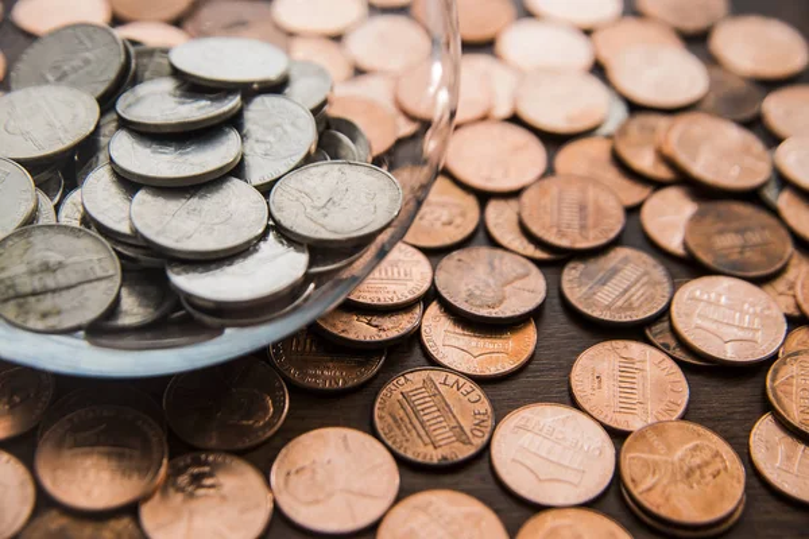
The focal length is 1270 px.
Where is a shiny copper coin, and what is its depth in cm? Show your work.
Position in the image: (101, 458)
Edges: (35, 469), (166, 448)
Size in pixels = sqrt((166 - 35)**2 + (469 - 448)**2) = 133 px
Real size ~ 1.9 cm
Depth = focal length * real size / size in pixels = 1270 * 1.9 / 133 = 18.1 cm
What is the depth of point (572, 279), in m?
0.218
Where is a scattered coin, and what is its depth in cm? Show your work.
Position in the image: (553, 454)
Edges: (492, 439), (614, 470)
Size in pixels = sqrt((614 - 492)**2 + (470 - 439)**2) = 126 px
Real size ~ 1.9 cm
Depth = focal length * real size / size in pixels = 1270 * 1.9 / 126 = 19.2 cm
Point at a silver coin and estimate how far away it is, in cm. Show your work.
Position in the image: (243, 274)
Edges: (174, 287), (308, 259)
Size in pixels = sqrt((308 - 174)**2 + (287 - 259)**2) = 137 px
Real size ~ 2.0 cm
Depth = focal length * real size / size in pixels = 1270 * 2.0 / 137 = 18.5 cm
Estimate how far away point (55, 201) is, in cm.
20.3
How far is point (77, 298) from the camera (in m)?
0.184
